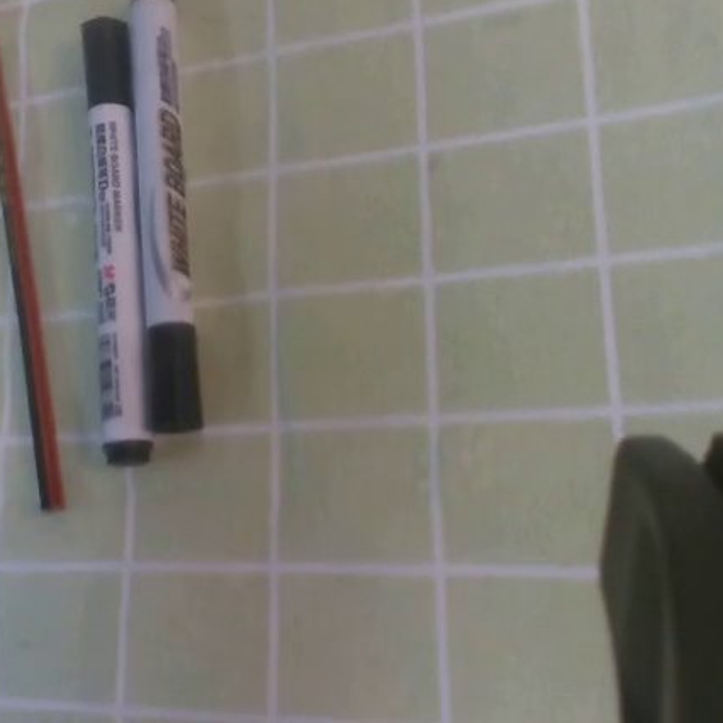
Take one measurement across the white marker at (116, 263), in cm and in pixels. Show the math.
Real size ~ 14.9 cm
Edges: (102, 17), (128, 464)
Size in pixels = sqrt((128 - 102)**2 + (464 - 17)**2) = 448 px
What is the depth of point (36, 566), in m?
0.320
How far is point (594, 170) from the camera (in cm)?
28.2
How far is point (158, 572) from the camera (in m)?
0.304
